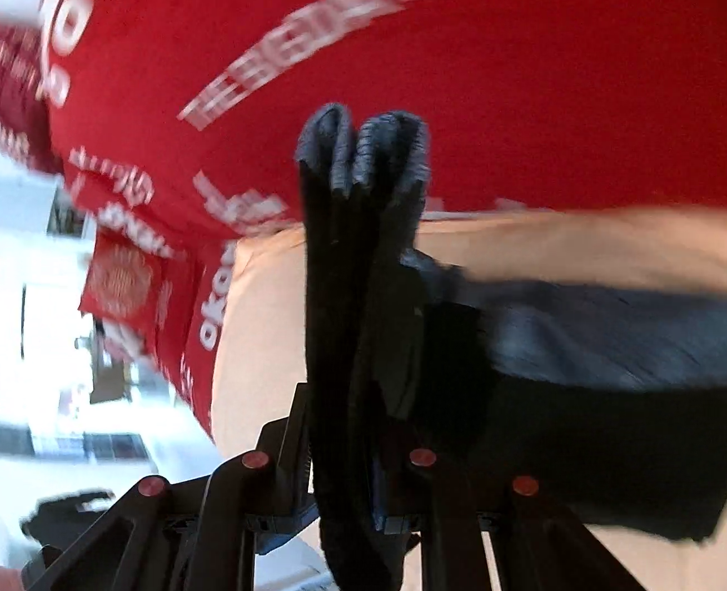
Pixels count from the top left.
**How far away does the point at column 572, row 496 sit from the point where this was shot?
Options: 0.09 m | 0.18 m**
0.18 m

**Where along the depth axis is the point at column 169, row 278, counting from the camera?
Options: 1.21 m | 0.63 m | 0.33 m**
1.21 m

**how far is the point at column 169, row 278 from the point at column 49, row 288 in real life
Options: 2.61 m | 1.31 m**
2.61 m

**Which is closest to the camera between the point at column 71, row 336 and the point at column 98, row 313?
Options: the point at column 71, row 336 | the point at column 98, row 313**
the point at column 98, row 313

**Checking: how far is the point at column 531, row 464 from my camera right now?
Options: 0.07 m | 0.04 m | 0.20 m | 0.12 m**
0.20 m

